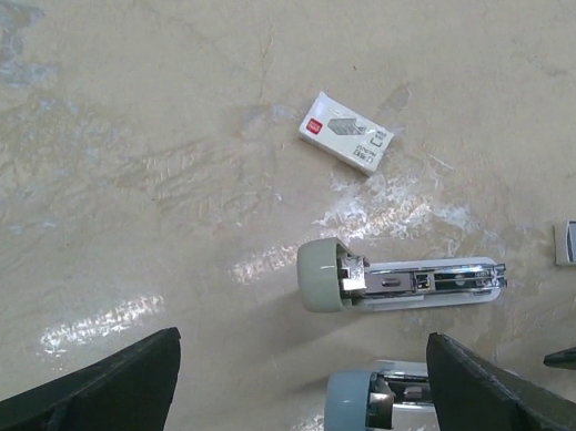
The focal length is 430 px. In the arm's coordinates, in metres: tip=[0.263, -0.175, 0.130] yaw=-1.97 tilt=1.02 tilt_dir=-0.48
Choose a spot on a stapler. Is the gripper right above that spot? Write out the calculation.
Stapler: at (408, 277)
Spot straight below the gripper: (283, 342)
Gap right in the picture ≈ 0.068 m
Gap up in the picture ≈ 0.036 m
Picture right, in the arm's axes = (cos(yaw), sin(yaw)) = (cos(-1.97), sin(-1.97)) = (-0.389, -0.921)
Picture up, in the arm's axes = (-sin(yaw), cos(yaw)) = (0.921, -0.389)
Move = gap right × picture right + gap up × picture up = 0.068 × (-0.389, -0.921) + 0.036 × (0.921, -0.389) = (0.007, -0.077) m
New position = tip + move = (0.263, -0.175) + (0.007, -0.077) = (0.270, -0.252) m
Distance to move = √(0.007² + (-0.077)²) = 0.077 m
Lined up (within 0.02 m)? 0.077 ≥ 0.02, so no
